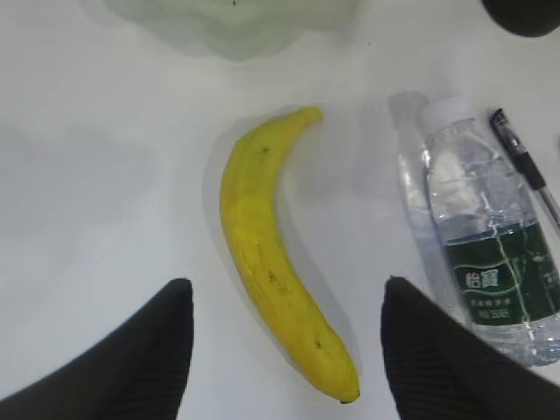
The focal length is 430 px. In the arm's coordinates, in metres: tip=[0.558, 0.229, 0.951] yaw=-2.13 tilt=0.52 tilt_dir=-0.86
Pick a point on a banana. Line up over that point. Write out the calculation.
Banana: pixel (272, 263)
Where the gripper would land: (246, 277)
Error right in the picture ≈ 0.015 m
Error up in the picture ≈ 0.008 m
Picture right, in the arm's axes = (cos(yaw), sin(yaw)) = (cos(-2.13), sin(-2.13)) = (-0.531, -0.848)
Picture up, in the arm's axes = (-sin(yaw), cos(yaw)) = (0.848, -0.531)
Move = error right · picture right + error up · picture up = 0.015 · (-0.531, -0.848) + 0.008 · (0.848, -0.531) = (-0.001, -0.017) m
New position = tip + move = (0.558, 0.229) + (-0.001, -0.017) = (0.557, 0.212) m
Distance to move = √((-0.001)² + (-0.017)²) = 0.017 m
Lined up already (within 0.02 m)? 0.017 < 0.02, so yes
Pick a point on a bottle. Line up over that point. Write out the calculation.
Bottle: pixel (490, 254)
Where the gripper would land: (246, 277)
Error right in the picture ≈ 0.148 m
Error up in the picture ≈ 0.015 m
Picture right, in the arm's axes = (cos(yaw), sin(yaw)) = (cos(-2.13), sin(-2.13)) = (-0.531, -0.848)
Picture up, in the arm's axes = (-sin(yaw), cos(yaw)) = (0.848, -0.531)
Move = error right · picture right + error up · picture up = 0.148 · (-0.531, -0.848) + 0.015 · (0.848, -0.531) = (-0.066, -0.133) m
New position = tip + move = (0.558, 0.229) + (-0.066, -0.133) = (0.492, 0.096) m
Distance to move = √((-0.066)² + (-0.133)²) = 0.148 m
Lined up already (within 0.02 m)? 0.148 ≥ 0.02, so no
